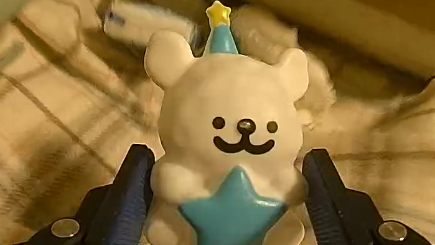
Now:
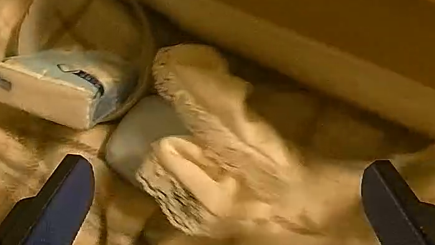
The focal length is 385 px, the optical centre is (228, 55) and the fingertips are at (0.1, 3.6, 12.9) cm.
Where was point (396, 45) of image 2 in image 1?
out of view
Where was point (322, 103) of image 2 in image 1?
[343, 60]
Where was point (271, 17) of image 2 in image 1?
out of view
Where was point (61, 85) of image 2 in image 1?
[166, 21]
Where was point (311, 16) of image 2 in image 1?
out of view
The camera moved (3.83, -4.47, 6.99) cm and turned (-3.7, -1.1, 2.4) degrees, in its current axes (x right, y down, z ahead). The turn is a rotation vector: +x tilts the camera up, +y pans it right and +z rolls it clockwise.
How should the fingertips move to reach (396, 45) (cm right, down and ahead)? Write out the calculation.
Match in image 1: out of view, so can't triangulate
Estimated depth ≈ 12.5 cm
Right of the camera ≈ 5.8 cm
Down from the camera ≈ -0.3 cm
Offset = (right, down, depth) − fingertips = (5.8, -0.3, 12.5) − (0.1, 3.6, 12.9) = (5.7, -3.9, -0.4) cm
Would closing now pinch that exact spot? no
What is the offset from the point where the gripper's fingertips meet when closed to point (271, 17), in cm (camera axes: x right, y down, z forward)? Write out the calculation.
Match in image 1: out of view, so can't triangulate
Estimated depth ≈ 15.2 cm
Right of the camera = (x − centre x) × depth / focal length = (271 − 228) × 15.2 / 385 = 1.7 cm
Down from the camera = (y − centre y) × depth / focal length = (17 − 55) × 15.2 / 385 = -1.5 cm
Offset = (right, down, depth) − fingertips = (1.7, -1.5, 15.2) − (0.1, 3.6, 12.9) = (1.6, -5.1, 2.3) cm
Would closing now pinch that exact spot? no
